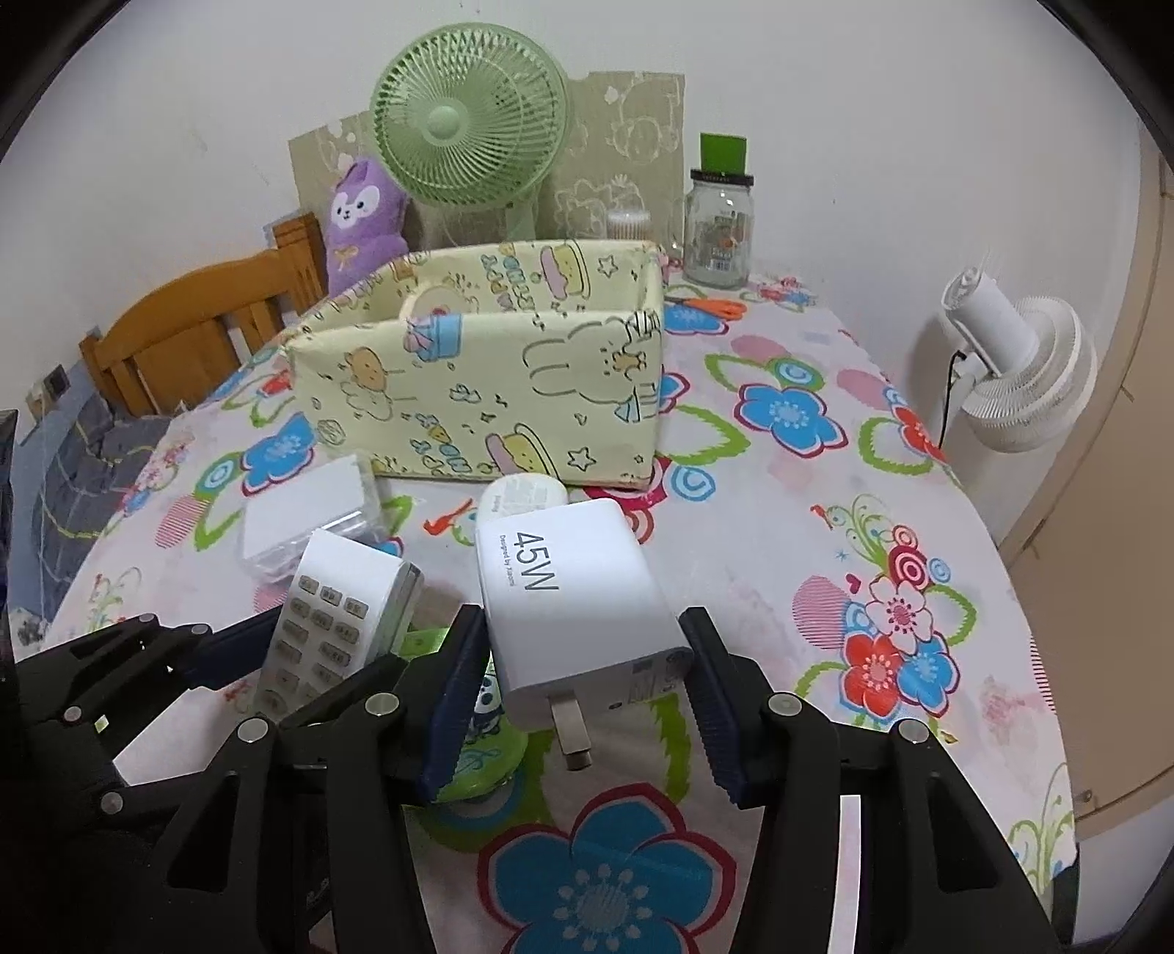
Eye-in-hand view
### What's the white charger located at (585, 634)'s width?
4.3 cm

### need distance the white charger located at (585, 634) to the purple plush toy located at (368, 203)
62.7 cm

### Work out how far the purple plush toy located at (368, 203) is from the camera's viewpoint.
45.6 cm

